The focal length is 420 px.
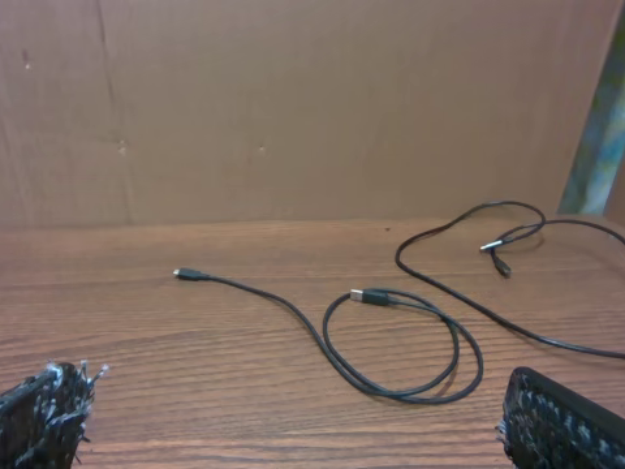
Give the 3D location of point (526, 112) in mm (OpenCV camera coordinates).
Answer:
(310, -177, 617)

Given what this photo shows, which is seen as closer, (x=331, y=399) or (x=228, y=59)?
(x=331, y=399)

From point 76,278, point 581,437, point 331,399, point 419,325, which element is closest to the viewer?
point 581,437

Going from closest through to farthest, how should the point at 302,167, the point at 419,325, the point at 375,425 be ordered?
1. the point at 375,425
2. the point at 419,325
3. the point at 302,167

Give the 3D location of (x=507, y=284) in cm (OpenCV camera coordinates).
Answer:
(22.2, 5.7, 48.8)

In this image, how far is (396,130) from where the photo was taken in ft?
1.988

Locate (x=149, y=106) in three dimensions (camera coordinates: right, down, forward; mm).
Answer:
(-218, -171, 555)

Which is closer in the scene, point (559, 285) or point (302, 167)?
point (559, 285)

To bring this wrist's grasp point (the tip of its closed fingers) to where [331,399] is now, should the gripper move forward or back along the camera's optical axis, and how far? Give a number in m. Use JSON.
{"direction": "forward", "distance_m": 0.235}

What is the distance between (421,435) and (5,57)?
0.625 meters

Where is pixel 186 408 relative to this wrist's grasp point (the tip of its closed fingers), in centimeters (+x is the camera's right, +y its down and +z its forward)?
(-9.3, 9.8, 22.3)

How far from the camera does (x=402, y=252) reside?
557 millimetres

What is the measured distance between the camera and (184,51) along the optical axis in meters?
0.533

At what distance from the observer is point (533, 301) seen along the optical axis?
459mm

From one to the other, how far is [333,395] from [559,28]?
0.566 meters

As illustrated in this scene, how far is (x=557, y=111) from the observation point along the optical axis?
0.621 metres

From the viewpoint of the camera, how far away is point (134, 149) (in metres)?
0.576

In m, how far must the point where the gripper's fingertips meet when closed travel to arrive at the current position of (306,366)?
0.278

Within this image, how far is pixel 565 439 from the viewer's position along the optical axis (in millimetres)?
77

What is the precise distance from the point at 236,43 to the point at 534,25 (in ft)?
1.302

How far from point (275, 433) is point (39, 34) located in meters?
0.539

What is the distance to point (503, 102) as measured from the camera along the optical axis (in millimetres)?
606

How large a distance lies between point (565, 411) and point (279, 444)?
0.253 meters

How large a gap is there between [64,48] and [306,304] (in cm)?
43.8

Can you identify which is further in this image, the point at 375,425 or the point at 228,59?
the point at 228,59

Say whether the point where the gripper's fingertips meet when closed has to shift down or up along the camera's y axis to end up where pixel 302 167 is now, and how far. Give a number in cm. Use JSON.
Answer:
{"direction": "up", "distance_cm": 13.2}

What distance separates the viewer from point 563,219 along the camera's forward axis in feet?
2.133
